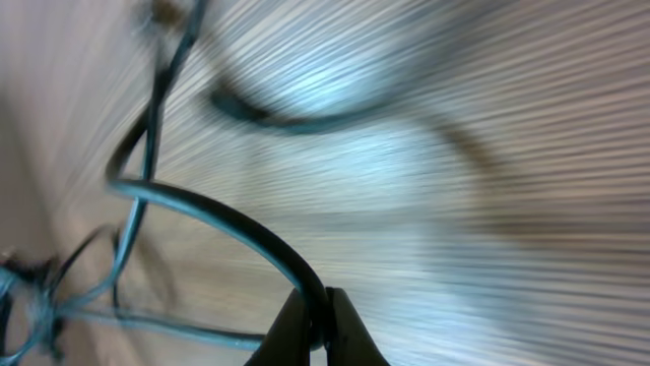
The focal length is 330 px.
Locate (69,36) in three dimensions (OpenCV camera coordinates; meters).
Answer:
(-0.216, -0.125, 0.280)

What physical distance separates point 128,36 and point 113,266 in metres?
0.30

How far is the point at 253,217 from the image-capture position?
16.4 centimetres

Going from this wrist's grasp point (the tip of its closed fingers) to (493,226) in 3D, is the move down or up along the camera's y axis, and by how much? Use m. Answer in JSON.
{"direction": "up", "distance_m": 0.023}

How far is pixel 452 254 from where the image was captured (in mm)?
99

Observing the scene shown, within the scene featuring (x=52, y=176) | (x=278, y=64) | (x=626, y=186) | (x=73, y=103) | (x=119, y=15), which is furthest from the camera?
(x=52, y=176)

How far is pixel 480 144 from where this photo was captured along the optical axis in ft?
0.28

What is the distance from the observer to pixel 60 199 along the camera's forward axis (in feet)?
1.71

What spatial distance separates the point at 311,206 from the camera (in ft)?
0.44

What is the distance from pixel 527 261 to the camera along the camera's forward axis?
8.5 cm

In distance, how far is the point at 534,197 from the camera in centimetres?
8.0

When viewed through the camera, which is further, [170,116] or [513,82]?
[170,116]

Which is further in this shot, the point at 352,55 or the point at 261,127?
the point at 261,127

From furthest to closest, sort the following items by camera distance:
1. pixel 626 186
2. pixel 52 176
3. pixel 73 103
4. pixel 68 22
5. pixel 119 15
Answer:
pixel 52 176 → pixel 73 103 → pixel 68 22 → pixel 119 15 → pixel 626 186

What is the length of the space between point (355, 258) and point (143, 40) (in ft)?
0.58

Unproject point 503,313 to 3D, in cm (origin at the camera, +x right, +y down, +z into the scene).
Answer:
(5.2, 3.7, 9.3)

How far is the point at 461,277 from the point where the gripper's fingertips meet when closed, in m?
0.04

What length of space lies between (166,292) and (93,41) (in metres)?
0.21

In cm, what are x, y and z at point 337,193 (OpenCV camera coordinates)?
(0.6, 0.4, 12.3)

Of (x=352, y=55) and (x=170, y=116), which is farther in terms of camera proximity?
(x=170, y=116)

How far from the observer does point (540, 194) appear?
7.9cm

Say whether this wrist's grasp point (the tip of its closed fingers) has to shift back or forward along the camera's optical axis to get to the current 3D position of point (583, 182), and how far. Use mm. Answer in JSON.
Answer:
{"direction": "back", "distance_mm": 22}

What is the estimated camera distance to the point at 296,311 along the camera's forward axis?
7.5cm

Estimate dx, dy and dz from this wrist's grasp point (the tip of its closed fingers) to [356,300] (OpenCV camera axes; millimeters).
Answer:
(14, 12, 37)

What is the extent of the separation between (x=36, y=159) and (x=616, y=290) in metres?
0.77

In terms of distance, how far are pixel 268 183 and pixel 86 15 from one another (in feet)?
0.71

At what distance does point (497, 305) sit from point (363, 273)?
0.05 meters
